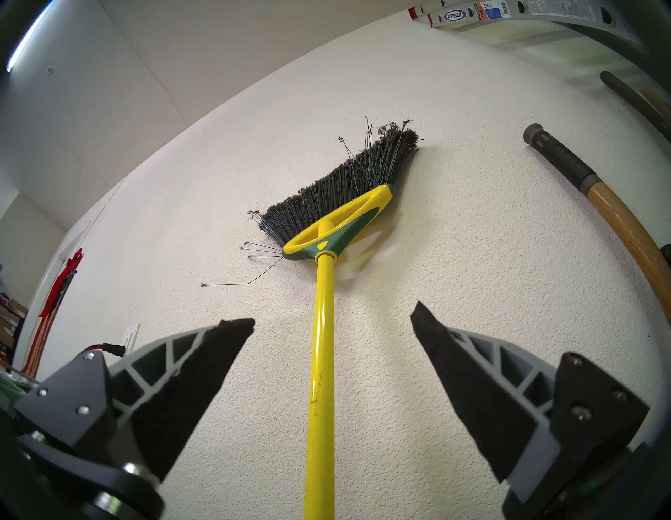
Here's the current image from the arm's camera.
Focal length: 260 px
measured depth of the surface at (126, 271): 0.872 meters
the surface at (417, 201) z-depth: 0.453 meters
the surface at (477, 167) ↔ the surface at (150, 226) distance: 1.196 meters
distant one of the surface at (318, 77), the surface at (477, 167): the surface at (318, 77)
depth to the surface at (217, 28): 1.514 meters
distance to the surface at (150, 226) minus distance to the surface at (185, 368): 0.947 meters
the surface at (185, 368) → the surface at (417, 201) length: 0.449 meters
